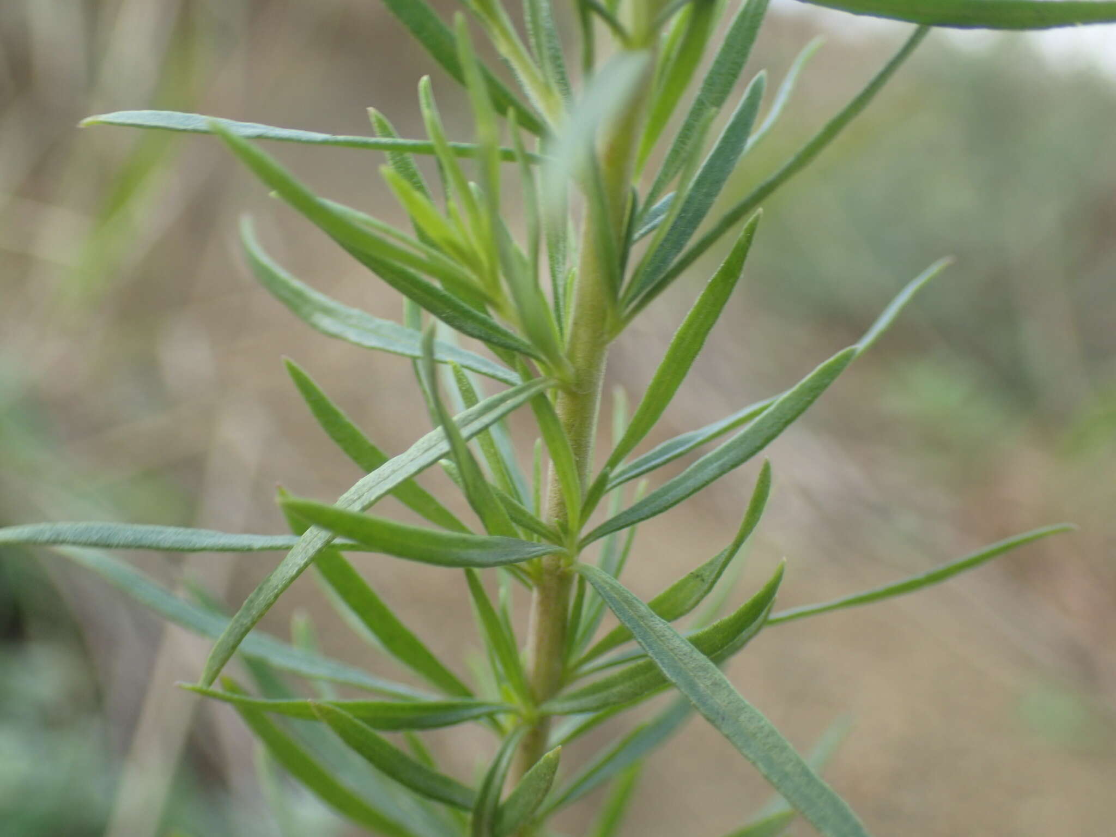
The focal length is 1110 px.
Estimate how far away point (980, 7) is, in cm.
9.0
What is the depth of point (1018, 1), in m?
0.09
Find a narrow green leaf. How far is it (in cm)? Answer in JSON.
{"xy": [279, 134], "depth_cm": 9.6}
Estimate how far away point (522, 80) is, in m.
0.10
